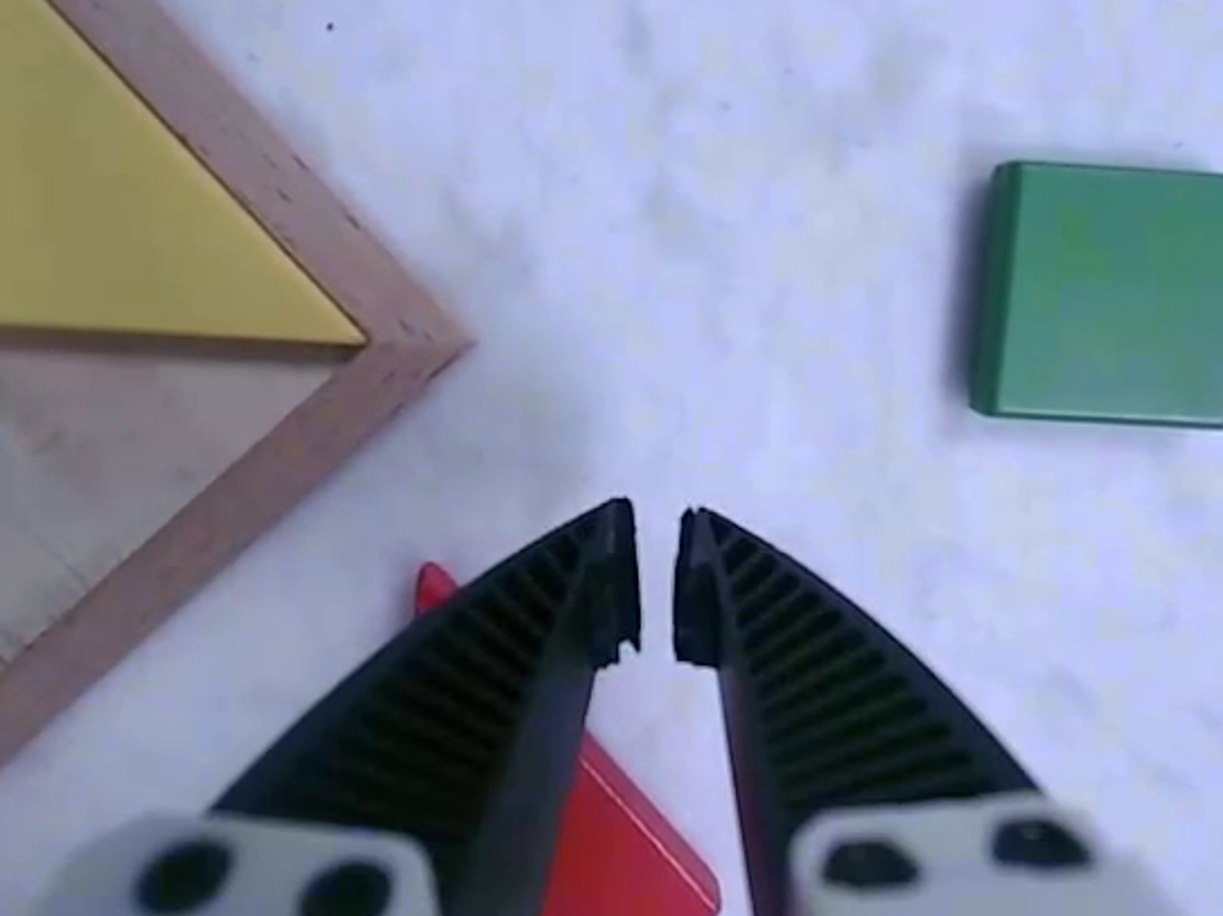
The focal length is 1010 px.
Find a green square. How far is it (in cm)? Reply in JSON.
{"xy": [1120, 292], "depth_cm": 13.8}
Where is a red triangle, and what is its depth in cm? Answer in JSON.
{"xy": [630, 842], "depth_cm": 15.0}
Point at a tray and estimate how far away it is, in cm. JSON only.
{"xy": [238, 461], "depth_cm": 14.3}
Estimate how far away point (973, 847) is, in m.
0.074
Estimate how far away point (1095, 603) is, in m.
0.155
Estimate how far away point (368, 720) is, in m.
0.090
